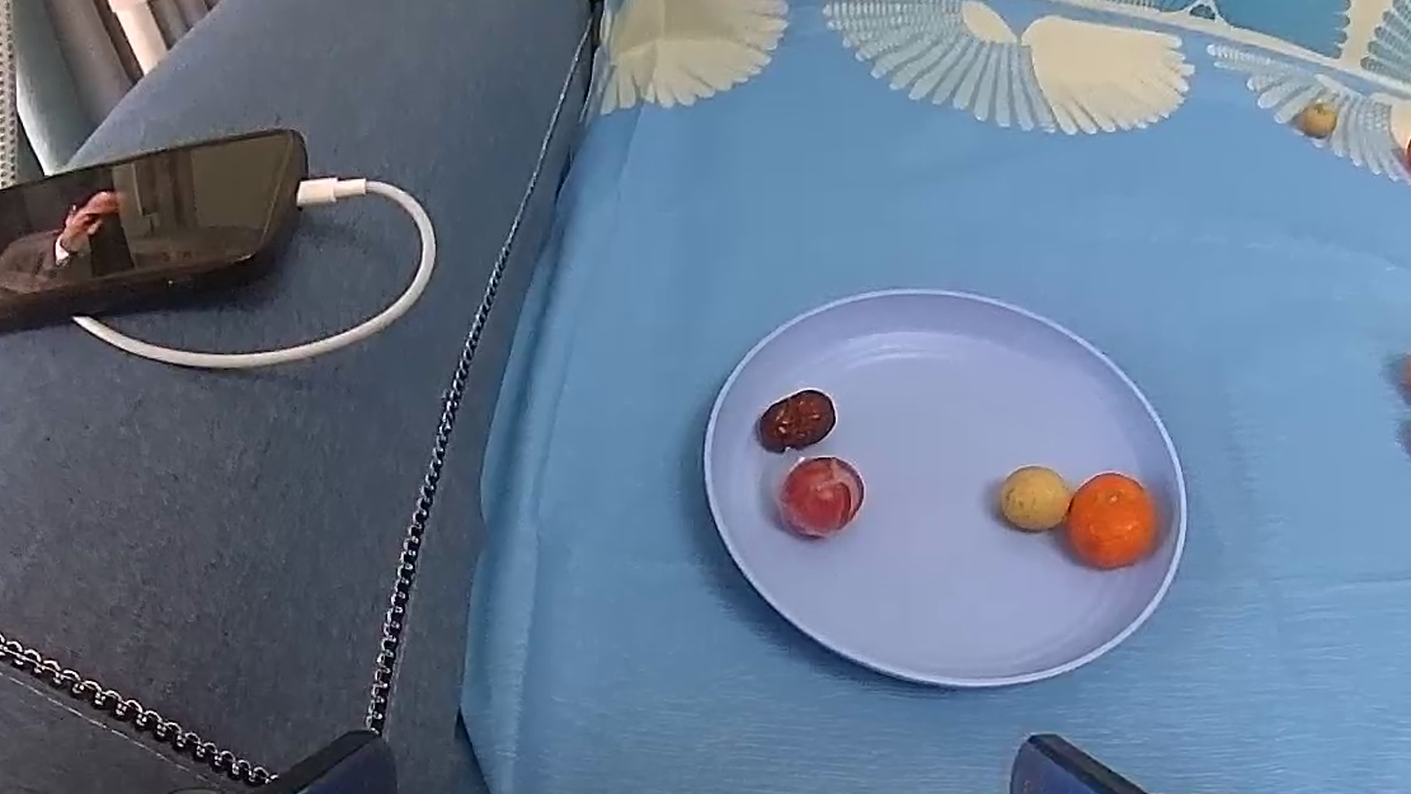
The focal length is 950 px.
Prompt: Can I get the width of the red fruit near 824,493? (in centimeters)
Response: 3.3 cm.

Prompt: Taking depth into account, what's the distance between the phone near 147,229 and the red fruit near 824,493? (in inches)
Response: 10.4 in.

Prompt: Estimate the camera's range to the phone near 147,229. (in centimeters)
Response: 25.7 cm.

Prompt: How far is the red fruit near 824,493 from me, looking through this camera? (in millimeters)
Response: 362 mm.

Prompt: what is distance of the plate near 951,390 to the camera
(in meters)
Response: 0.414 m.

